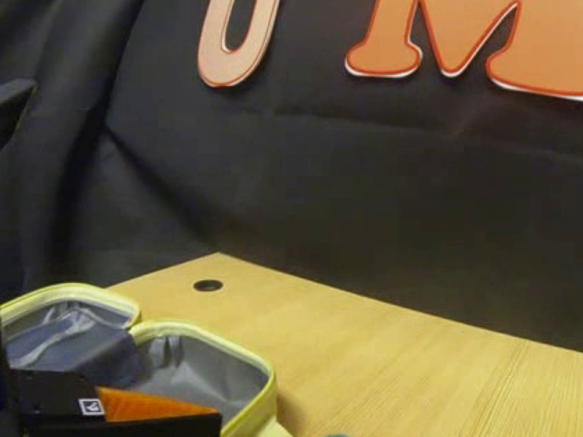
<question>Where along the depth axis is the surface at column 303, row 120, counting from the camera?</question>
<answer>That's 684mm.</answer>
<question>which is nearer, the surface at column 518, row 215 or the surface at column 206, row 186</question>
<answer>The surface at column 518, row 215 is closest.</answer>
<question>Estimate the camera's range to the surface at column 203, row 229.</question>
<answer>Maybe 924mm.</answer>
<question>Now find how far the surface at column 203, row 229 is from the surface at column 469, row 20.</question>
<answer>Around 651mm.</answer>
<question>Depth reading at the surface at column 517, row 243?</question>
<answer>About 506mm from the camera.</answer>
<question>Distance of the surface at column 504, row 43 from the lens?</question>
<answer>Close to 459mm.</answer>
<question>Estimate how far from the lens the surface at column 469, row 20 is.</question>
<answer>I'd say 483mm.</answer>
